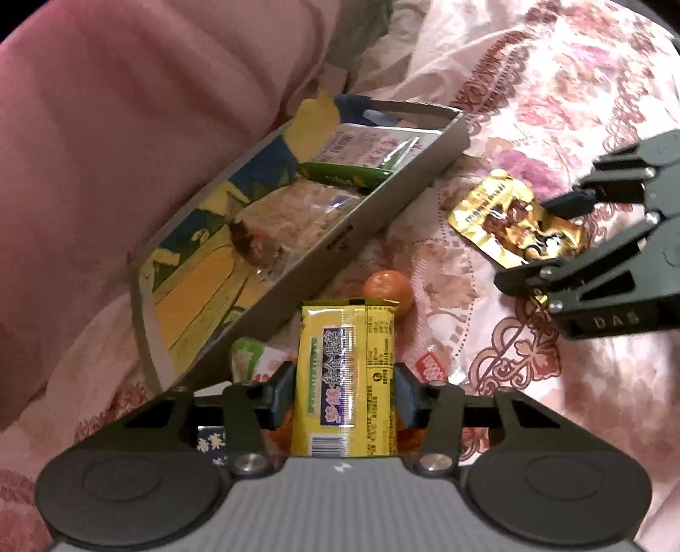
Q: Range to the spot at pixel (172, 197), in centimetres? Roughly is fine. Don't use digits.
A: forty-four centimetres
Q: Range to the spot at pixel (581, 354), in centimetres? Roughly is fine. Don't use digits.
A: thirteen centimetres
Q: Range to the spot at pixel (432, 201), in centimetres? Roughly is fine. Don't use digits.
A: twenty-four centimetres
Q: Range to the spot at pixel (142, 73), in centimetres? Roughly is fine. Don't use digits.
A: thirty-one centimetres
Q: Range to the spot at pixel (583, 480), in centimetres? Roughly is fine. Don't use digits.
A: four centimetres
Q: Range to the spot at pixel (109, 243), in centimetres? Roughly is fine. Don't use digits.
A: forty-four centimetres
